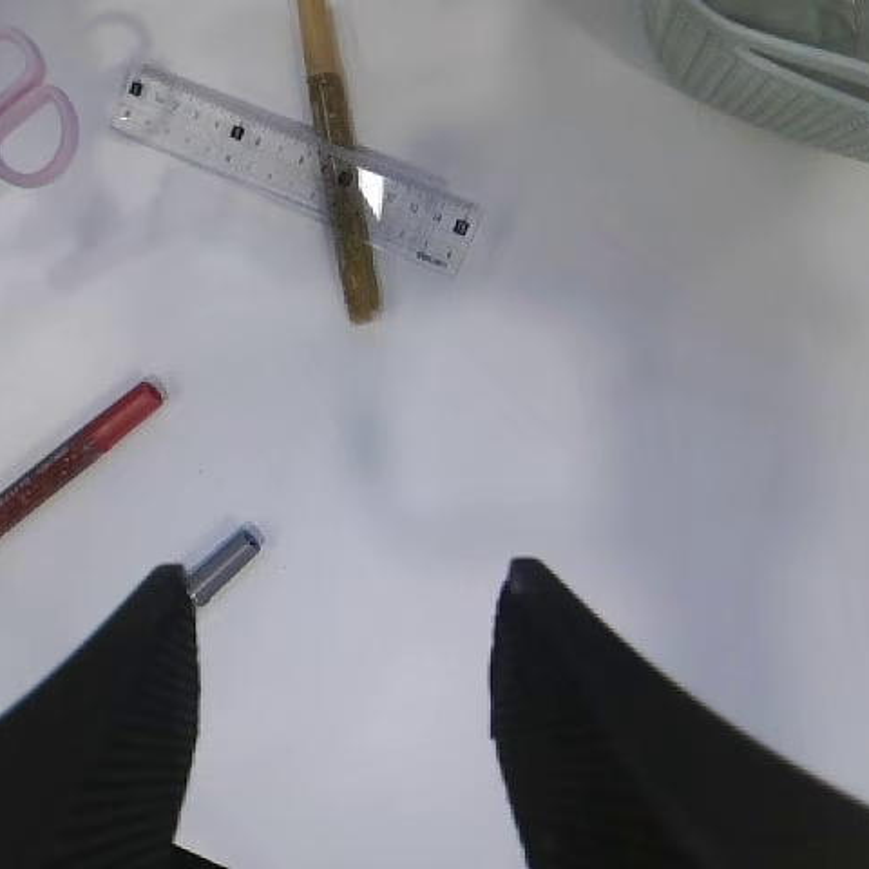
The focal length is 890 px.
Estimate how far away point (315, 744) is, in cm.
35.8
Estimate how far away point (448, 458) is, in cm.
34.9
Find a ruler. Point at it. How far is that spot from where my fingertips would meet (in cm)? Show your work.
Where the fingertips would meet: at (339, 586), depth ≈ 12.1 cm
Ruler: at (229, 136), depth ≈ 36.2 cm
Ahead = object depth - fingertip depth = 36.2 - 12.1 = 24.1 cm
Right of the fingertips ≈ -4.7 cm
Down from the fingertips ≈ -13.2 cm
Straight-line distance = √(ahead² + right² + down²) = √(24.1² + (-4.7)² + (-13.2)²) = 27.9 cm
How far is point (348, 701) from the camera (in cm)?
35.5
